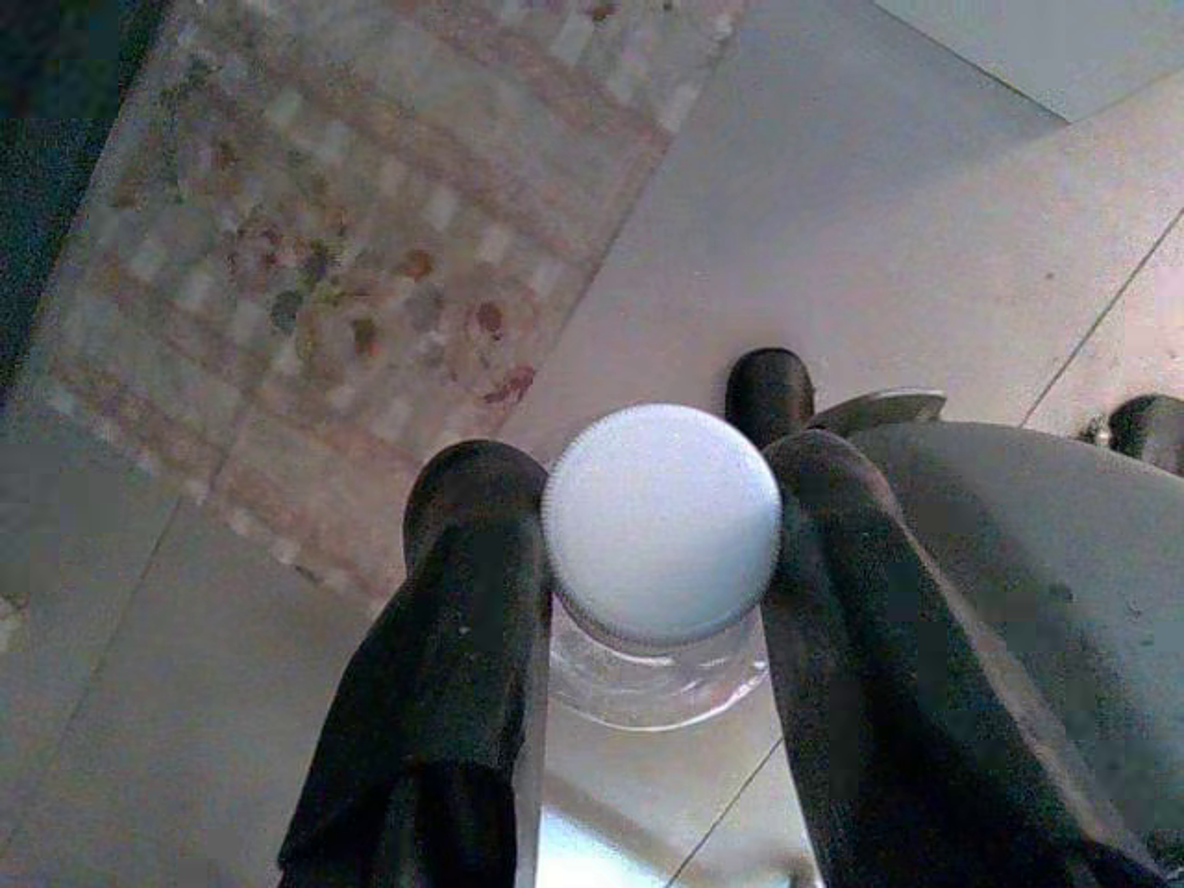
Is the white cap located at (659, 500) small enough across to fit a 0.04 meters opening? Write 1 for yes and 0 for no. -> 1
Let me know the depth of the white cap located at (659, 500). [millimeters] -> 85 millimeters
